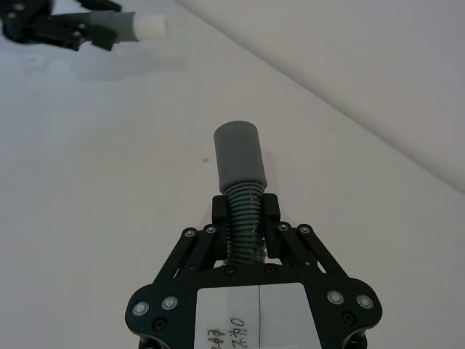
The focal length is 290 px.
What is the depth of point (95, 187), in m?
0.24
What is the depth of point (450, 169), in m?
0.26
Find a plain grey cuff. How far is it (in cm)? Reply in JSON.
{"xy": [240, 154], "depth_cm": 17.1}
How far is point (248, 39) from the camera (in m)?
0.35
